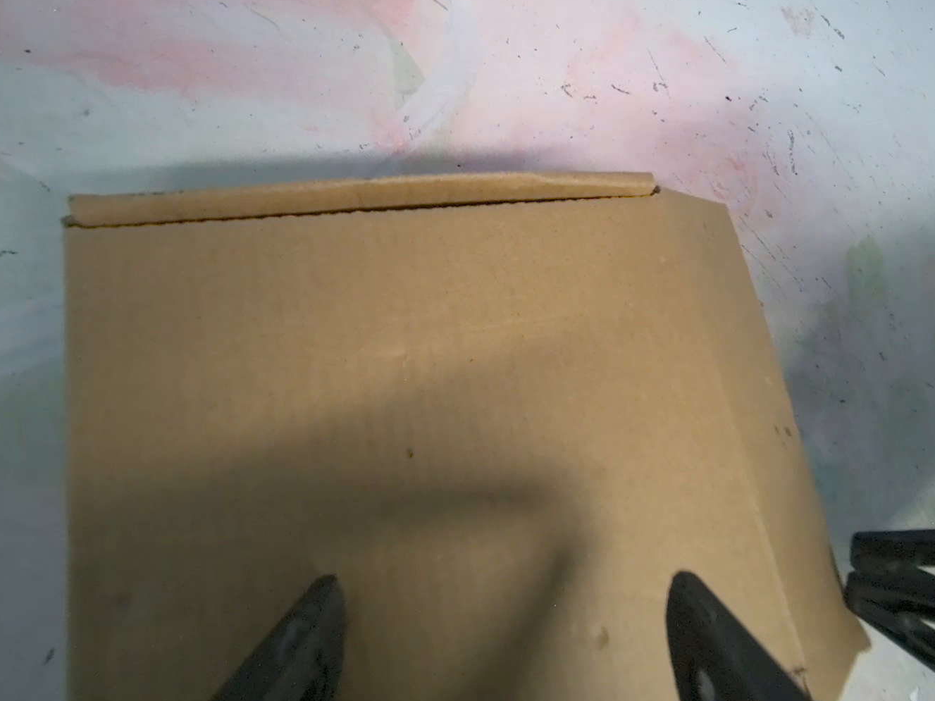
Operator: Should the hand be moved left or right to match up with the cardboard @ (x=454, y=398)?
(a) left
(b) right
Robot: (a)
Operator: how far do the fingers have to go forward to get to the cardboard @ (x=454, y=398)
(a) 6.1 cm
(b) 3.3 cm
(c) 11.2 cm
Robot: (b)
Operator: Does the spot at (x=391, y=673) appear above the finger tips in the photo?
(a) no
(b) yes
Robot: (a)
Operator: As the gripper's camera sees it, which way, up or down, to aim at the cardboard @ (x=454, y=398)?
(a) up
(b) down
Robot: (a)
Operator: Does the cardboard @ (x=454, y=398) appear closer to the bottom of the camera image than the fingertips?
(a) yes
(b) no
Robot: (b)
